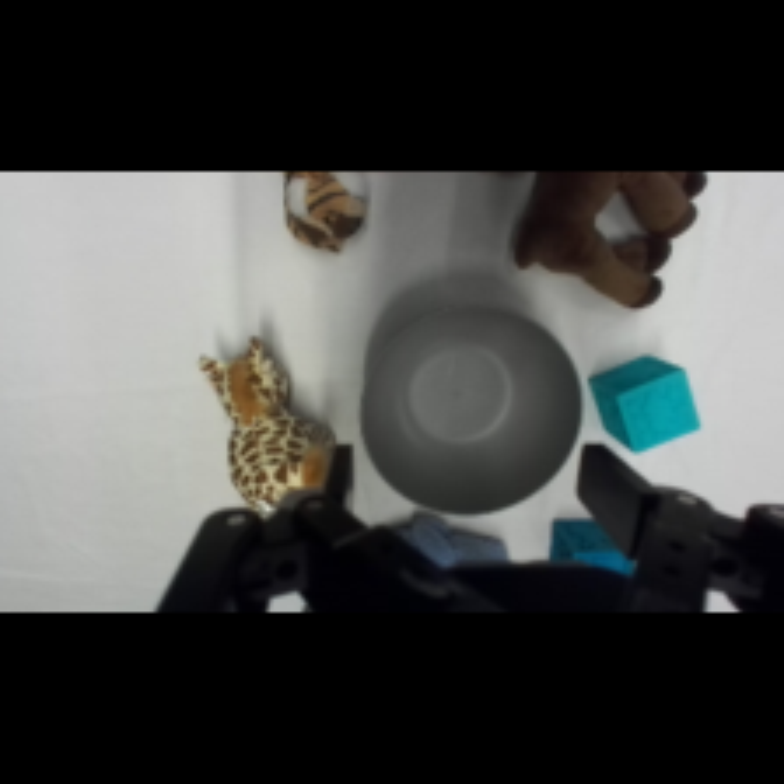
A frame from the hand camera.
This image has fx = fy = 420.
the grey bowl - width: 18 cm
the spotted tan plush toy at pixel column 274, row 453 z distance from camera: 34 cm
